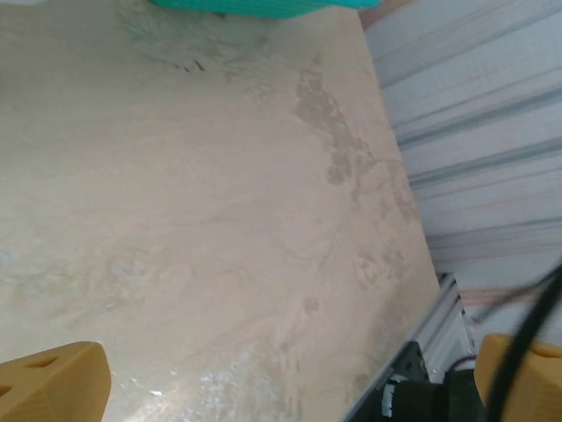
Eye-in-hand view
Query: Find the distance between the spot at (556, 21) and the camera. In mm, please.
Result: Roughly 527 mm.
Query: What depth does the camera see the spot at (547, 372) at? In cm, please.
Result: It's about 7.1 cm away.
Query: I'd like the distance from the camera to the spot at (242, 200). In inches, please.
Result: Somewhere near 14.2 in.
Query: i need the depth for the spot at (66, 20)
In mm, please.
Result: I'd estimate 271 mm.
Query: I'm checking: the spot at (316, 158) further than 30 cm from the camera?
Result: Yes
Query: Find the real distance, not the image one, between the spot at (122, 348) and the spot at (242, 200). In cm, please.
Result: Approximately 15.9 cm.
